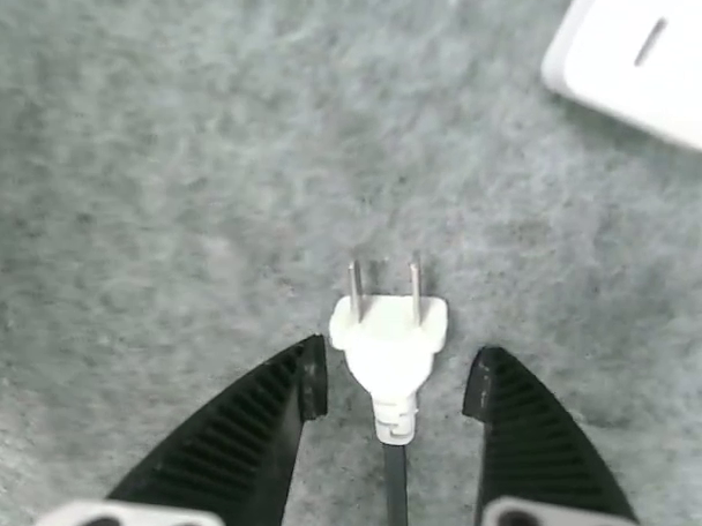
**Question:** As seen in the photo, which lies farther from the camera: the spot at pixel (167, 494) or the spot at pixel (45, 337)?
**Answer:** the spot at pixel (45, 337)

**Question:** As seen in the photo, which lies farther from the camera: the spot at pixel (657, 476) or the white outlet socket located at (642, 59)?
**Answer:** the spot at pixel (657, 476)

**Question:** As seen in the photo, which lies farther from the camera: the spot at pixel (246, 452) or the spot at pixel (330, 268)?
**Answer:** the spot at pixel (330, 268)

